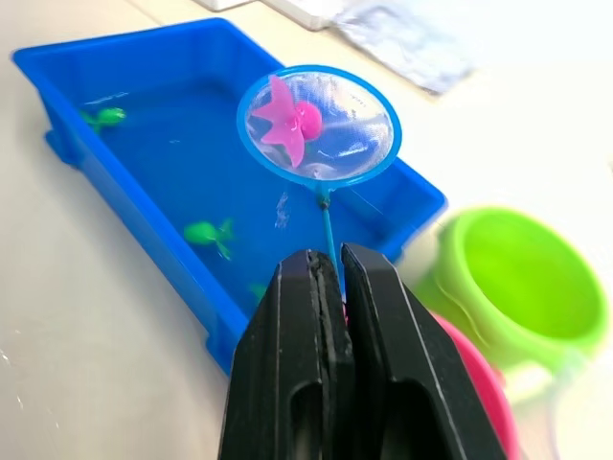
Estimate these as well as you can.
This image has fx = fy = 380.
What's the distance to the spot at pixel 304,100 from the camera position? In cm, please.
17.7 centimetres

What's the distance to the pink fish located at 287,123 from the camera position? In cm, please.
17.5 centimetres

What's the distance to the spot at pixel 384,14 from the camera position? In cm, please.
63.7 centimetres

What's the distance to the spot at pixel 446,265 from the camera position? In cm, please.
25.0 centimetres

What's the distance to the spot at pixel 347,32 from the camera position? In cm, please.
58.6 centimetres

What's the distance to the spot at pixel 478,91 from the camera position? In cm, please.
61.7 centimetres

